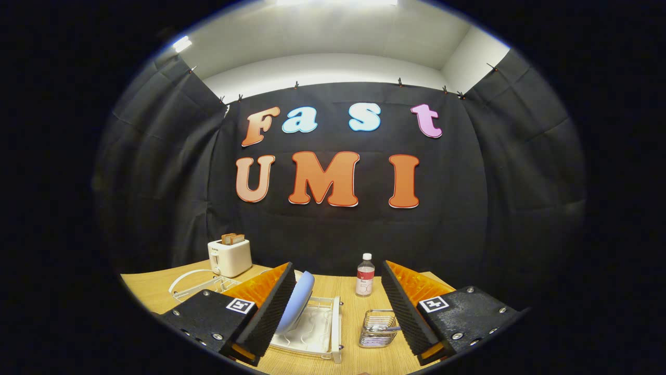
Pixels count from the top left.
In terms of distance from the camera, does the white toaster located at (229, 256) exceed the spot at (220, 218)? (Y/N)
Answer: N
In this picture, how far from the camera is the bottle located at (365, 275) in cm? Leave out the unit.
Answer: 46.3
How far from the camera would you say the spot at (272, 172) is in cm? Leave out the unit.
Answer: 85.4
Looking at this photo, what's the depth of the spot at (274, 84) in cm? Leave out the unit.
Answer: 100.2
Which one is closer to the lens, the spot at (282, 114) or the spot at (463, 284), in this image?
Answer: spot at (463, 284)
